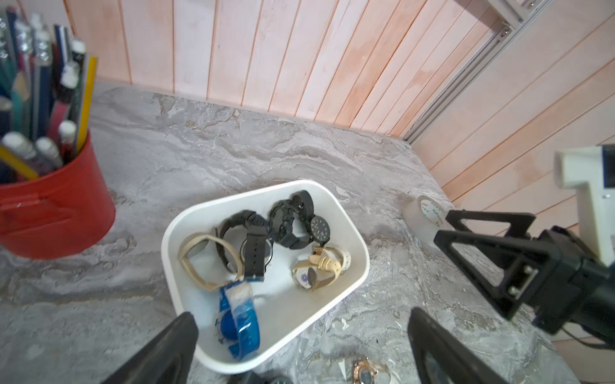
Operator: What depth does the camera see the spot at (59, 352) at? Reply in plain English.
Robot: The spot at (59, 352) sits 188 millimetres from the camera.
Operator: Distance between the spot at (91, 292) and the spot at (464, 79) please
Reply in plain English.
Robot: Between the spot at (91, 292) and the spot at (464, 79), the distance is 893 millimetres.
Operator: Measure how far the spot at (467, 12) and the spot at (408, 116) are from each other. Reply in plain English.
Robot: distance from the spot at (467, 12) to the spot at (408, 116) is roughly 259 millimetres
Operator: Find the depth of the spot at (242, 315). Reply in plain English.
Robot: The camera depth at the spot at (242, 315) is 192 millimetres.
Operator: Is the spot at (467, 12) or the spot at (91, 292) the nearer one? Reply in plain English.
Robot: For the spot at (467, 12) versus the spot at (91, 292), closer to the camera is the spot at (91, 292).
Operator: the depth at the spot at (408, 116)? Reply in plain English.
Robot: The spot at (408, 116) appears at a camera distance of 705 millimetres.
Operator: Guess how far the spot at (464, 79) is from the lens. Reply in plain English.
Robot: The spot at (464, 79) has a depth from the camera of 622 millimetres.
